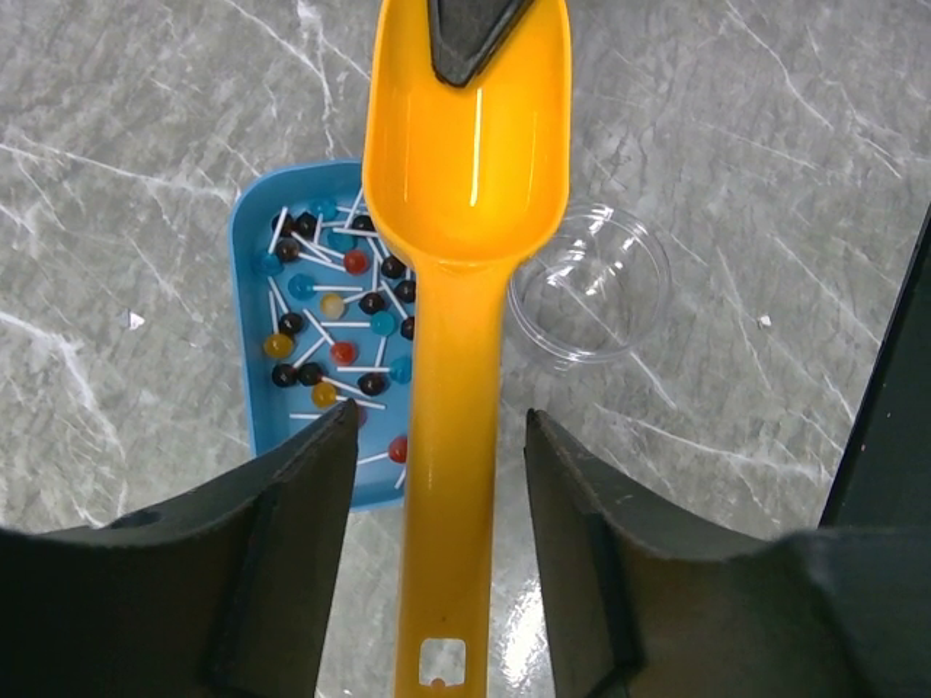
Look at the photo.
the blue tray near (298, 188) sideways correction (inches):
3.6 left
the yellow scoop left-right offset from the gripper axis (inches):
0.2 right
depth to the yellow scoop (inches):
7.1
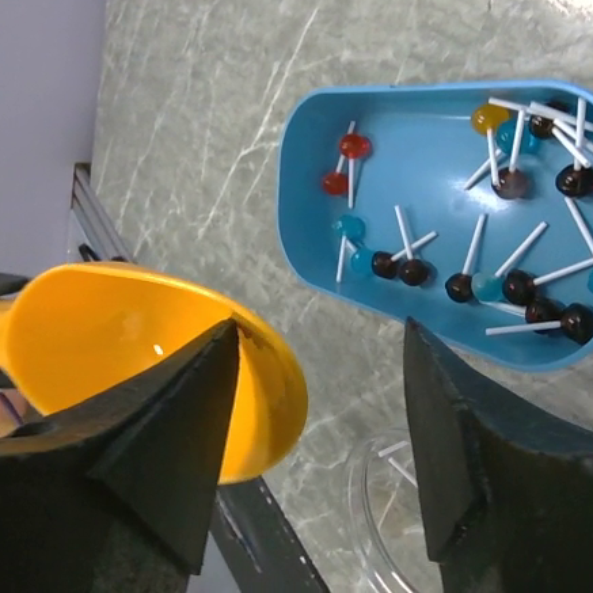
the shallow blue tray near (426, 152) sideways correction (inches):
1.9 right
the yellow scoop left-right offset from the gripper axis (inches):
3.2 left
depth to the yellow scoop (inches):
7.2
